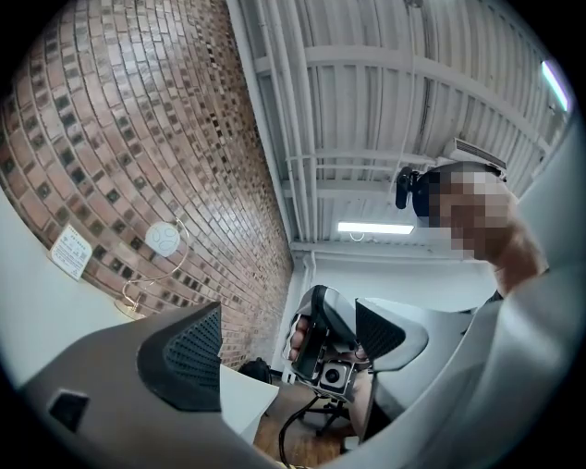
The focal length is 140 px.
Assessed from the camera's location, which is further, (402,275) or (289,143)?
(402,275)

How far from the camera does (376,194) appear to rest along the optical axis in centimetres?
185.8

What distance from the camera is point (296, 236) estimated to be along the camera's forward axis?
3.11 m

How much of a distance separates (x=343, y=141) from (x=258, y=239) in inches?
65.78

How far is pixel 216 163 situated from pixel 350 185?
6.064ft

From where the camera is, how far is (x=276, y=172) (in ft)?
5.79

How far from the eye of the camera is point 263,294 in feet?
5.49

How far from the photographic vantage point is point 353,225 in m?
1.97

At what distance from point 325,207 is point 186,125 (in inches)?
92.89

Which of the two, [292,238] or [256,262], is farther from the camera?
[292,238]

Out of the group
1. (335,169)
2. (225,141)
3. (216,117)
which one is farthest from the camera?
(335,169)

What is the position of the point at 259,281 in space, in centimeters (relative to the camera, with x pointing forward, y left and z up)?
(153.3, 38.5, -54.4)

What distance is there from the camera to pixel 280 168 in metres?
2.12

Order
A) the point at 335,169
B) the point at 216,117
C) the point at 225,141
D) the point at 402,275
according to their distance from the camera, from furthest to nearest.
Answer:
the point at 402,275 → the point at 335,169 → the point at 225,141 → the point at 216,117

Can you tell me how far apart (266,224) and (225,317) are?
1.05 meters

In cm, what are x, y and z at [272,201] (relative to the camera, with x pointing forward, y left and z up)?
(173.3, 26.5, 42.5)

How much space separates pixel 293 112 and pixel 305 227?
67.54 inches

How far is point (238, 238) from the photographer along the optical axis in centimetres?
110.2

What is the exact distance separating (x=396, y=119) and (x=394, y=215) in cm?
166.2

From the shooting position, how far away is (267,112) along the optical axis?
145.3cm

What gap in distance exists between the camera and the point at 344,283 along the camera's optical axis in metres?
2.77

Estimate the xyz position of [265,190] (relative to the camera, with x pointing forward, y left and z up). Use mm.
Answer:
(1511, 307, 502)

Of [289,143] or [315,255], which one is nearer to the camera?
[289,143]
